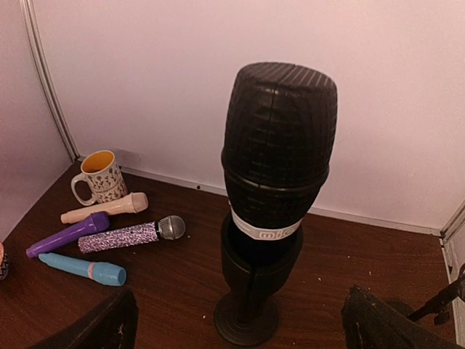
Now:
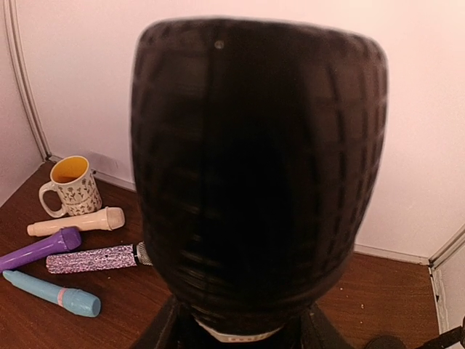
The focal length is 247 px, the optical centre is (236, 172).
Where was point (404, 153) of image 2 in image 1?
[394, 121]
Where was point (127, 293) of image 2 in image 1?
[150, 265]
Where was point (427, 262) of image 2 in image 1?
[438, 234]
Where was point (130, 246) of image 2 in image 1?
[152, 224]
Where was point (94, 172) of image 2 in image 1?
[119, 166]
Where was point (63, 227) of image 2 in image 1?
[93, 212]
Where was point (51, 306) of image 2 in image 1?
[82, 280]
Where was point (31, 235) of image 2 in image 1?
[64, 222]
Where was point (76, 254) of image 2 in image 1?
[105, 233]
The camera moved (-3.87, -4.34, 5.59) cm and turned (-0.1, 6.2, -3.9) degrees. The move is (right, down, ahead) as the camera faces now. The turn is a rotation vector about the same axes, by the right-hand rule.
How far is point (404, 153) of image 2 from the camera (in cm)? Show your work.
In image 1: (394, 121)
Lens distortion: too large to triangulate
Depth by eye: about 36.2 cm
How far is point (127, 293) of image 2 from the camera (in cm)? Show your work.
In image 1: (150, 265)
Lens distortion: too large to triangulate
Depth by eye: about 37.2 cm
